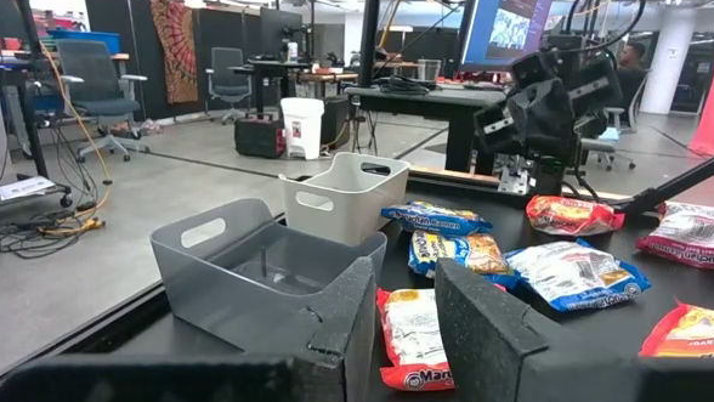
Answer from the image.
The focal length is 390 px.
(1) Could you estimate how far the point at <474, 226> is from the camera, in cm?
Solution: 50.5 cm
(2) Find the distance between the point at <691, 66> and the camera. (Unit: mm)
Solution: 4712 mm
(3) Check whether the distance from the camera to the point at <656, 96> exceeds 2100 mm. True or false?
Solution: true
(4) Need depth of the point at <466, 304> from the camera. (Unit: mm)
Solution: 80 mm
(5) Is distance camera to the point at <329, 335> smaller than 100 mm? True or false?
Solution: true
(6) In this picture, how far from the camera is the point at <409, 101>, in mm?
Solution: 1185 mm
